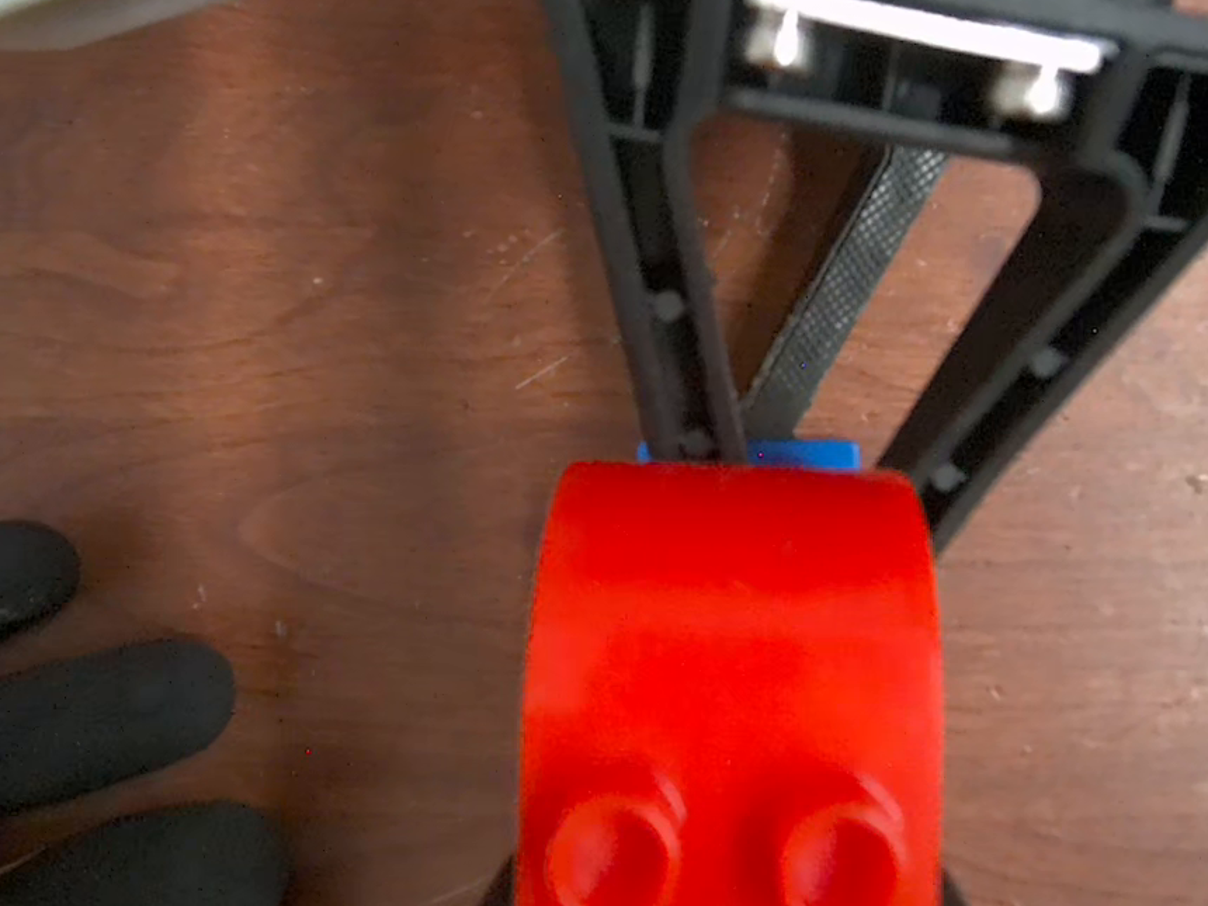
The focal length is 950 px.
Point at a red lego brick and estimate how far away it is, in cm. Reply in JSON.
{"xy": [733, 676], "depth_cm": 7.7}
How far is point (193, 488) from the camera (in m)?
0.177
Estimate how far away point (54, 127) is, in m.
0.181
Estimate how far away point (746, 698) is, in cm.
7.6
